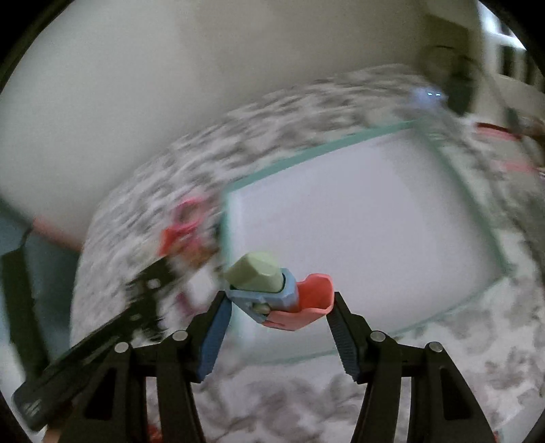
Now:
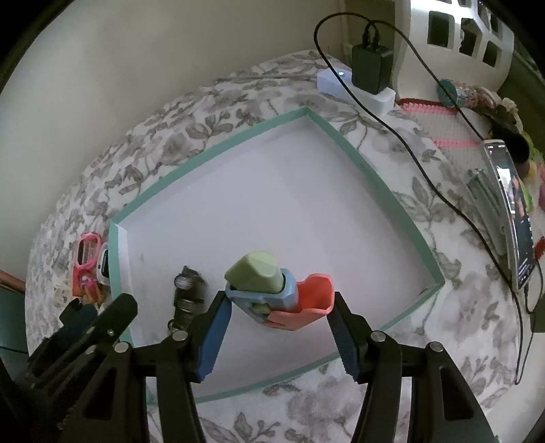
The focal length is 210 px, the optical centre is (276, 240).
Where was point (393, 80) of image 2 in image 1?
[473, 106]
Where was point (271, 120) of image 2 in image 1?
[386, 127]
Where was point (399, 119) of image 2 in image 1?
[478, 141]
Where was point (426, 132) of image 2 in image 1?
[497, 155]
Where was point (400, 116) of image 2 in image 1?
[478, 139]
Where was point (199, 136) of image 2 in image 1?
[313, 128]
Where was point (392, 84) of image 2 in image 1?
[472, 109]
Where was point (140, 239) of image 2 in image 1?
[257, 209]
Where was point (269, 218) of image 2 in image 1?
[387, 207]
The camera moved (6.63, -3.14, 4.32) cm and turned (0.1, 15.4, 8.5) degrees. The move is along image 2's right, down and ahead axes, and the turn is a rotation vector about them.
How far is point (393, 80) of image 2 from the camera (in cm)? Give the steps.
Match in image 1: (473, 106)
Lens distortion: too large to triangulate
Depth ≈ 22.0 cm
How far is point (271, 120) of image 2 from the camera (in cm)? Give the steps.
Match in image 1: (386, 127)
Lens distortion: too large to triangulate
Depth ≈ 21.3 cm
